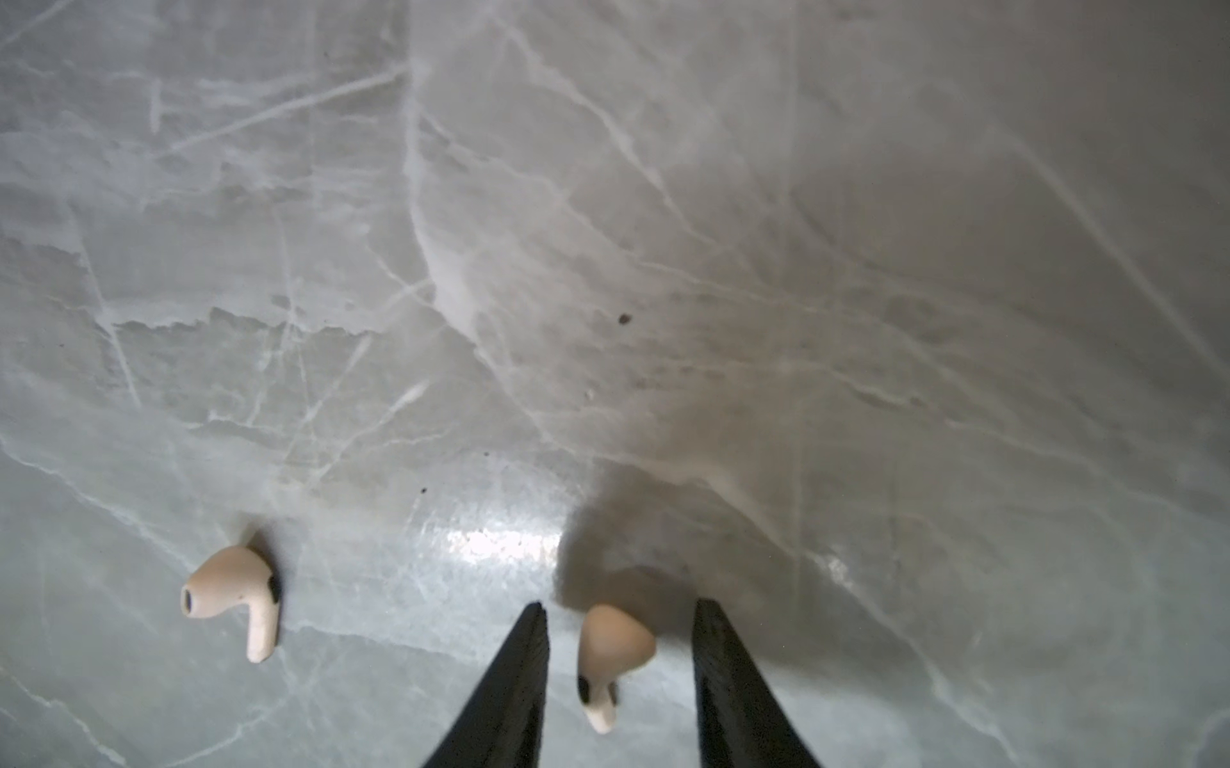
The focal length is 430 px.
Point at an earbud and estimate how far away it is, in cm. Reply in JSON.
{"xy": [237, 580], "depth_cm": 10.9}
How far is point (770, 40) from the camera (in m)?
0.077
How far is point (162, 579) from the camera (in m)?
0.126
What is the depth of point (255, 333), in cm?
10.6
